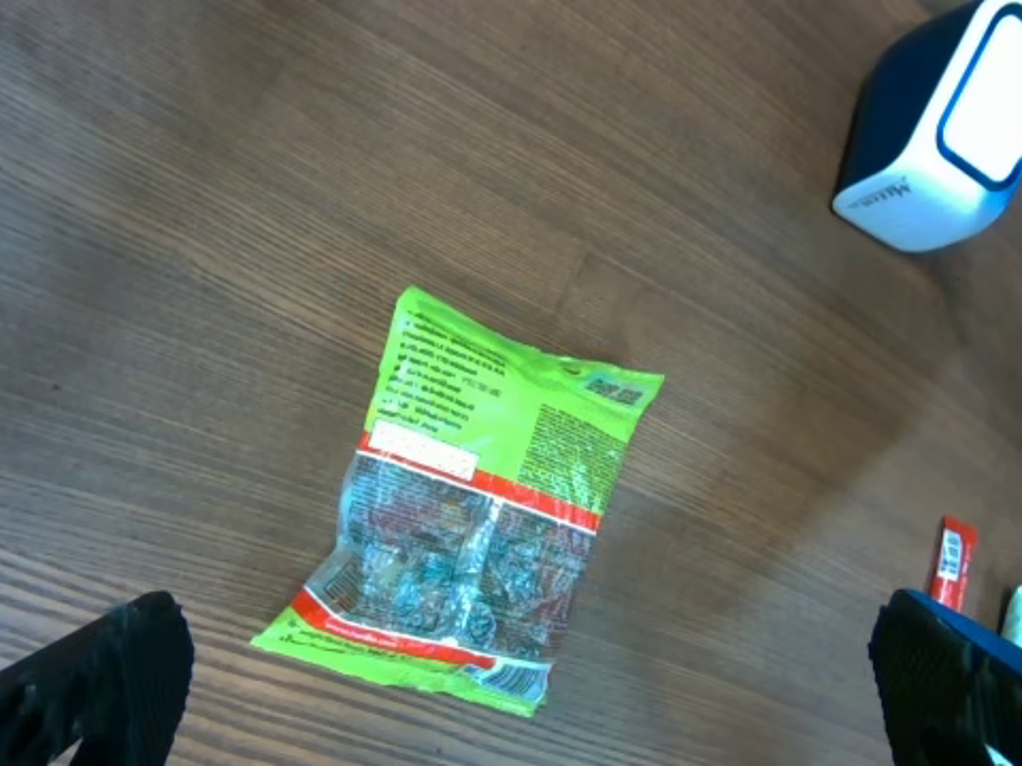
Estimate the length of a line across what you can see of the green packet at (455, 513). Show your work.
Physical size ≈ 15.8 cm
Edges: (392, 683), (519, 344)
Size in pixels = sqrt((519 - 392)^2 + (683 - 344)^2) = 362 px
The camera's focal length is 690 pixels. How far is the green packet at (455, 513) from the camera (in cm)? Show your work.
Distance = focal length * physical size / size in pixels = 690 * 15.8 / 362 = 30.1 cm
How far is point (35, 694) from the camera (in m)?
0.067
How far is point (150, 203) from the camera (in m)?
0.273
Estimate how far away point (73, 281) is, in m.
0.261
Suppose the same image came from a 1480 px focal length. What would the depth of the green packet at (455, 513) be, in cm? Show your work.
Distance = focal length * physical size / size in pixels = 1480 * 15.8 / 362 = 64.6 cm
